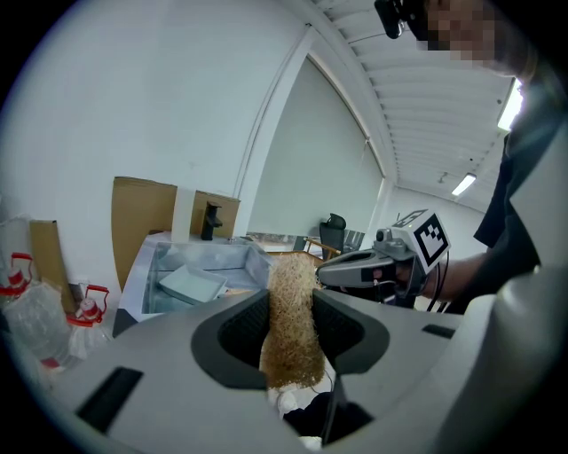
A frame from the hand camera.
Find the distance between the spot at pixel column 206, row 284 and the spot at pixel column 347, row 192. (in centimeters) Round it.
207

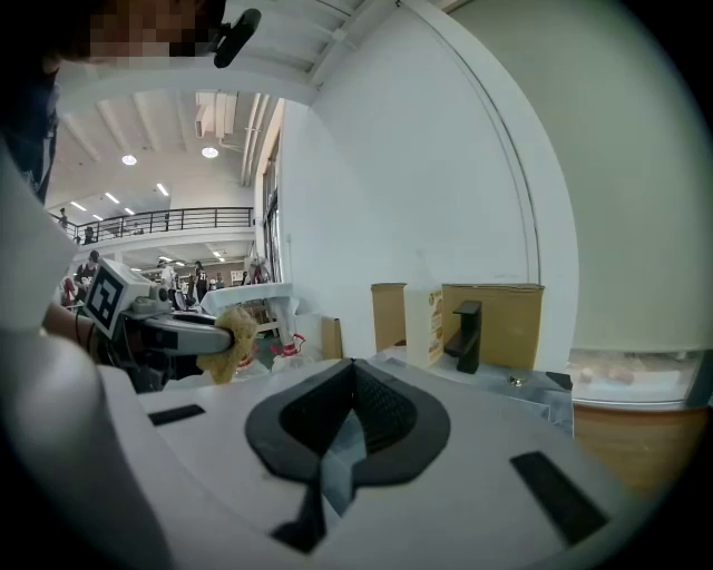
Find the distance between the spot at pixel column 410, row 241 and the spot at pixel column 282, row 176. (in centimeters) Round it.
228

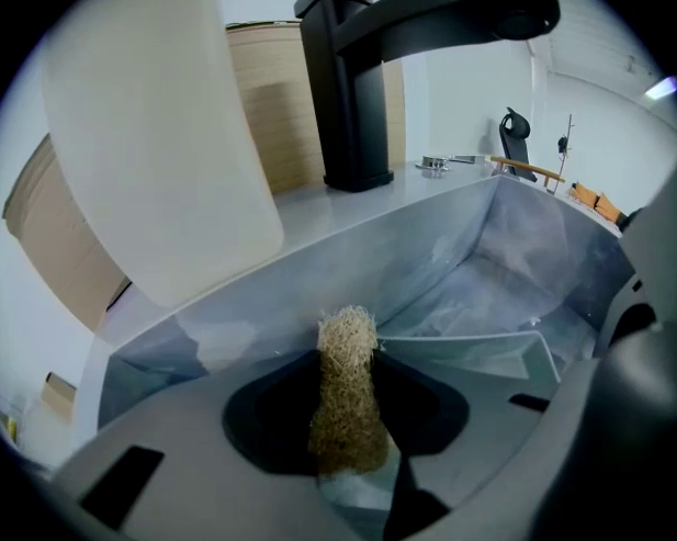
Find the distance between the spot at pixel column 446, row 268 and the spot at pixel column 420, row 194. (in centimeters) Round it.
13

